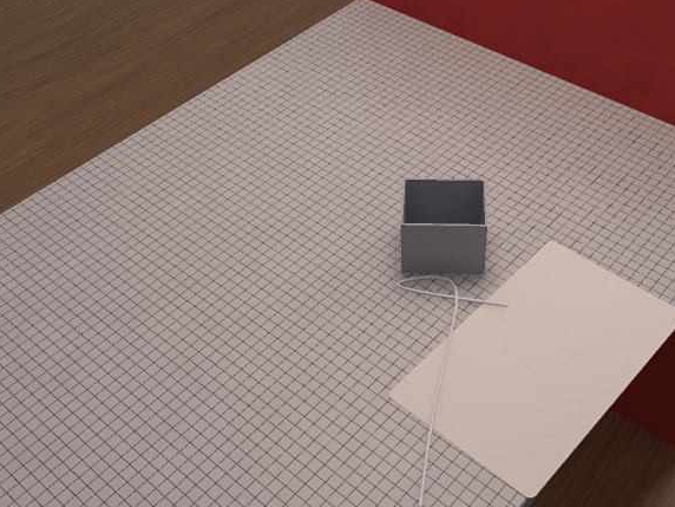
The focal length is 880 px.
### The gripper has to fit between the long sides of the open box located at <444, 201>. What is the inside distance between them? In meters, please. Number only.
0.088

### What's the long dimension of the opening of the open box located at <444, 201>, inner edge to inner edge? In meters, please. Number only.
0.108

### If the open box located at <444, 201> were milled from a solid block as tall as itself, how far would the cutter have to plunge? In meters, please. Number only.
0.089

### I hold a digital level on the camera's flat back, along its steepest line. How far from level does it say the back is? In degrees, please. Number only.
45

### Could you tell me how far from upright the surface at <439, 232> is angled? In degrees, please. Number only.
0

